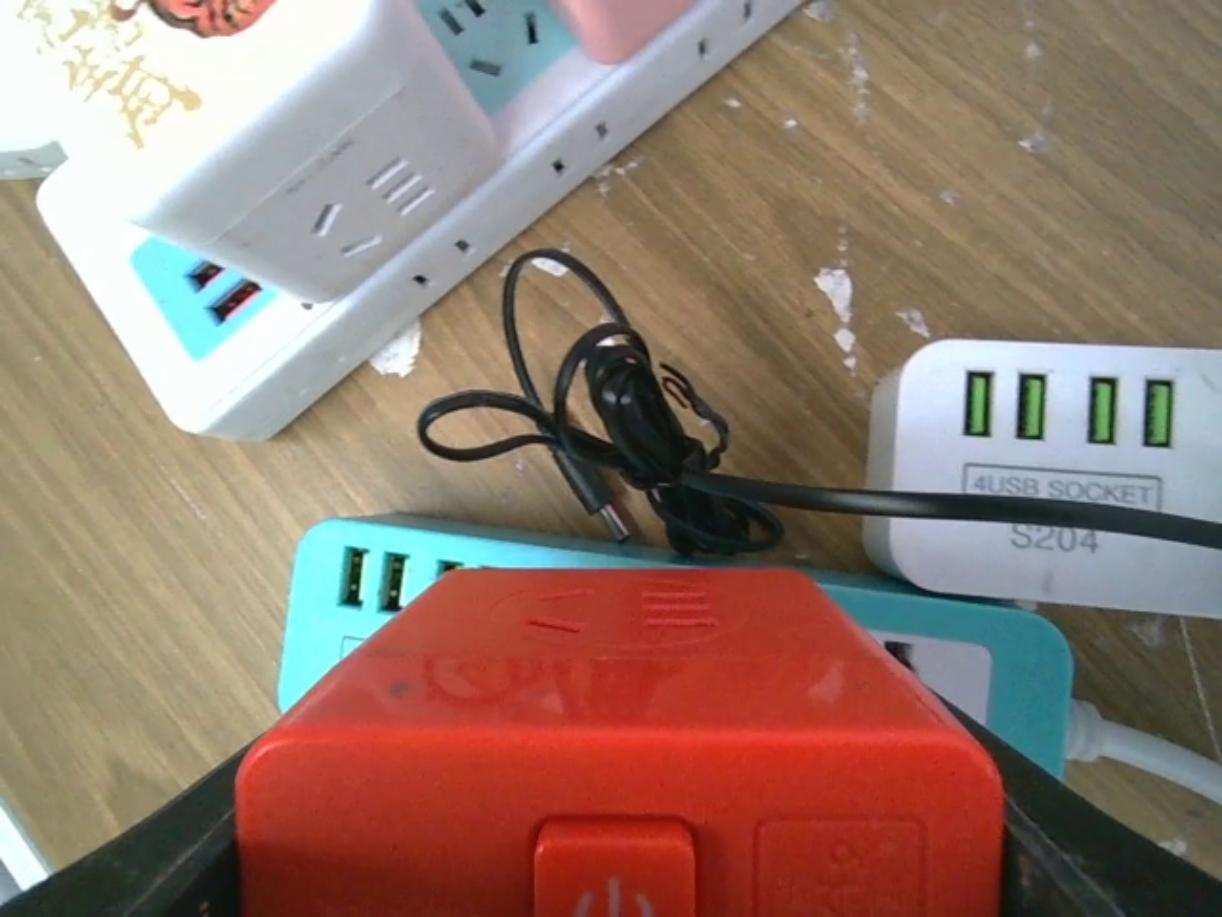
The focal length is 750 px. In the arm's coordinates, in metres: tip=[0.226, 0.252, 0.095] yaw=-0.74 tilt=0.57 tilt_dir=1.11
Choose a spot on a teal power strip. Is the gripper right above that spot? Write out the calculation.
Teal power strip: at (995, 660)
Going straight down, the gripper lands at: (617, 718)
Error right in the image ≈ 0.062 m
Error up in the image ≈ -0.001 m
Image right, in the arm's axes = (cos(yaw), sin(yaw)) = (cos(-0.74), sin(-0.74)) = (0.738, -0.674)
Image up, in the arm's axes = (-sin(yaw), cos(yaw)) = (0.674, 0.738)
Move = error right × image right + error up × image up = 0.062 × (0.738, -0.674) + (-0.001) × (0.674, 0.738) = (0.045, -0.043) m
New position = tip + move = (0.226, 0.252) + (0.045, -0.043) = (0.271, 0.209) m
Distance to move = √(0.045² + (-0.043)²) = 0.062 m
Lined up (within 0.02 m)? 0.062 ≥ 0.02, so no
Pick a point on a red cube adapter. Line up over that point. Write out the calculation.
Red cube adapter: at (575, 744)
Going straight down, the gripper lands at: (617, 718)
Error right in the image ≈ 0.004 m
Error up in the image ≈ 0.008 m (as if seen from straight overhead; perspective puts the point's pixel below the landing spot)
Image right, in the arm's axes = (cos(yaw), sin(yaw)) = (cos(-0.74), sin(-0.74)) = (0.738, -0.674)
Image up, in the arm's axes = (-sin(yaw), cos(yaw)) = (0.674, 0.738)
Move = error right × image right + error up × image up = 0.004 × (0.738, -0.674) + 0.008 × (0.674, 0.738) = (0.008, 0.003) m
New position = tip + move = (0.226, 0.252) + (0.008, 0.003) = (0.234, 0.255) m
Distance to move = √(0.008² + 0.003²) = 0.009 m
Already lined up (within 0.02 m)? 0.009 < 0.02, so yes
